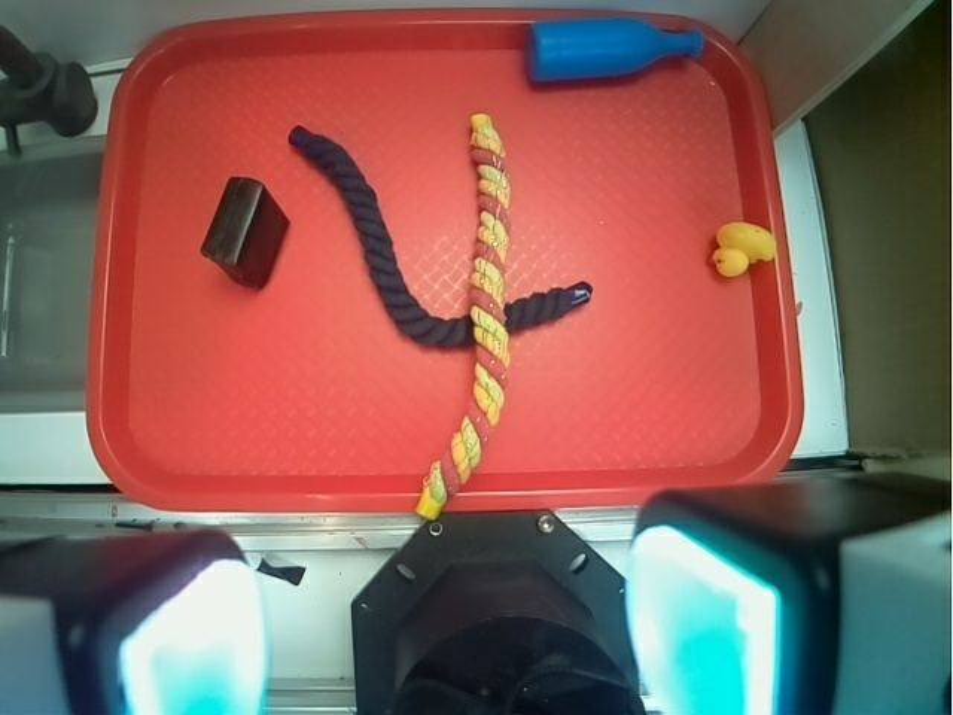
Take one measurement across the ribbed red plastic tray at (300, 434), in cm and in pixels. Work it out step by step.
Physical size ≈ 41.2 cm
Opposite edges: (96, 266), (788, 253)
Apparent size = √((788 − 96)² + (266 − 253)²) = 692 px
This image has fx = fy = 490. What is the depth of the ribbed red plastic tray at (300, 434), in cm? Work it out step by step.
Distance = focal length × physical size / apparent size = 490 × 41.2 / 692 = 29.2 cm
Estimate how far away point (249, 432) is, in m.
0.278
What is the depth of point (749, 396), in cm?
29.4
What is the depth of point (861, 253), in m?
0.289
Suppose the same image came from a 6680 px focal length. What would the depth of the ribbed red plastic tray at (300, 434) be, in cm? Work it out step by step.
Distance = focal length × physical size / apparent size = 6680 × 41.2 / 692 = 397.7 cm
